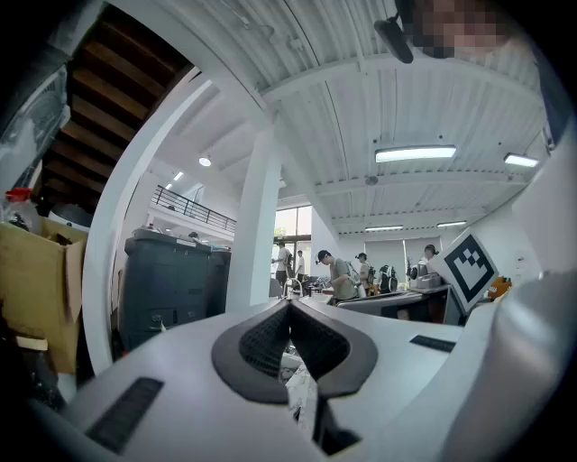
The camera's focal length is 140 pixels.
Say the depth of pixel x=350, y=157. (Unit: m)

1.85 m

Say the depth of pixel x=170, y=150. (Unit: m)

3.65 m

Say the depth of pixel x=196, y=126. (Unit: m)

3.38 m

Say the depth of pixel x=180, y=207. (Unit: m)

4.79 m

